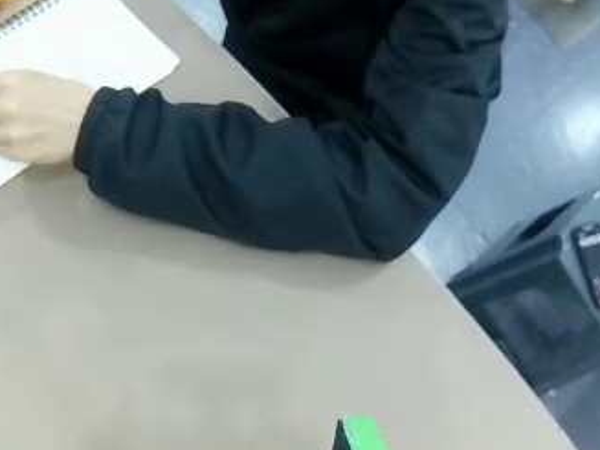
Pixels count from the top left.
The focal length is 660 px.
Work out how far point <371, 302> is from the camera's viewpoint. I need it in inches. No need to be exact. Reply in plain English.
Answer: Point <371, 302> sits 21 in from the camera.
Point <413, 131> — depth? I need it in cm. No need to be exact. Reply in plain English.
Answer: From the lens, point <413, 131> is about 49 cm away.
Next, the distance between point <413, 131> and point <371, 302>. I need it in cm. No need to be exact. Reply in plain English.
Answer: The Euclidean distance from point <413, 131> to point <371, 302> measures 14 cm.
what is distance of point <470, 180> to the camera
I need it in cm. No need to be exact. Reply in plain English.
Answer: Point <470, 180> has a depth from the camera of 163 cm.
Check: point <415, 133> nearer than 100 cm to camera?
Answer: Yep.
